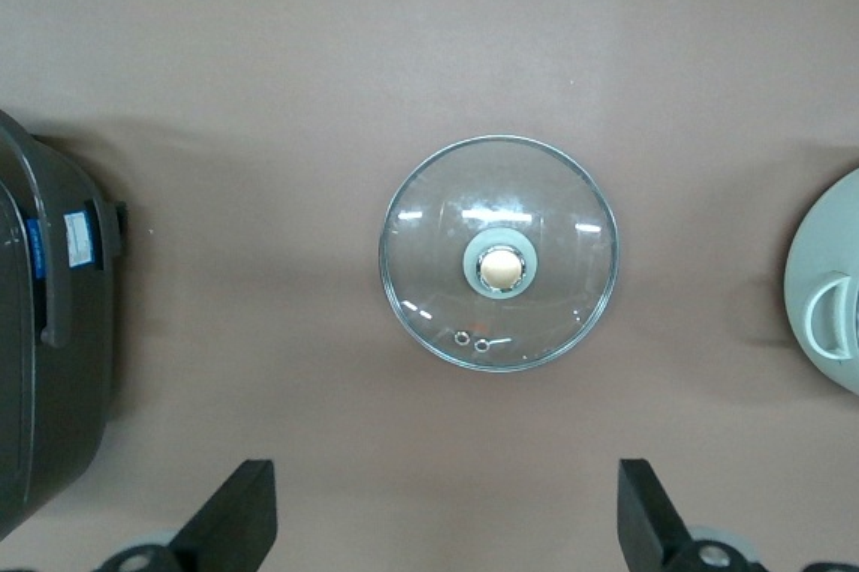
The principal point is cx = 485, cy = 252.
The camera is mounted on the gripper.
Q: quick one: x, y, z of the lid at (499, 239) from the camera in centimetres? axes x forward, y right, z down.
A: (55.5, 1.3, -1.3)
